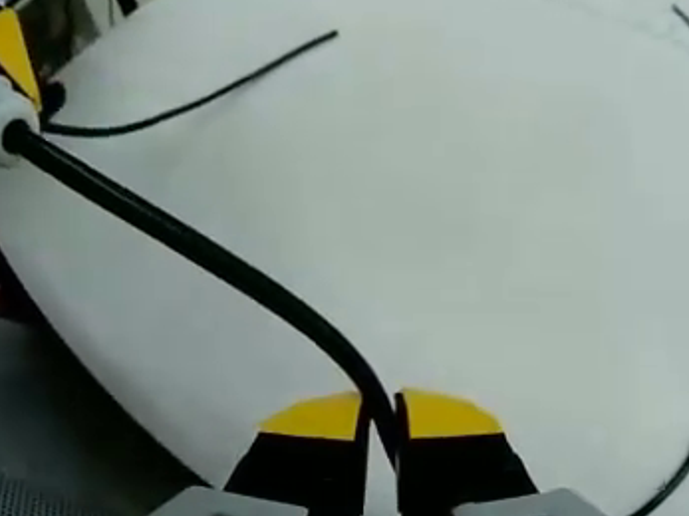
- camera to the spot at (384, 475) distance pls
Tell me briefly.
- 188 mm.
- So how far away from us is the spot at (328, 36) in this picture? Answer in a sentence.
- The camera is 372 mm from the spot at (328, 36).
- How far from the spot at (558, 229) is the spot at (384, 475)? Tell me briefly.
- Just about 179 mm.
- What's the camera depth reading for the spot at (558, 229)? Tell me briefly.
- About 242 mm.
- What's the z-distance of the spot at (404, 328) from the camera? Tell me briefly.
- Roughly 226 mm from the viewpoint.
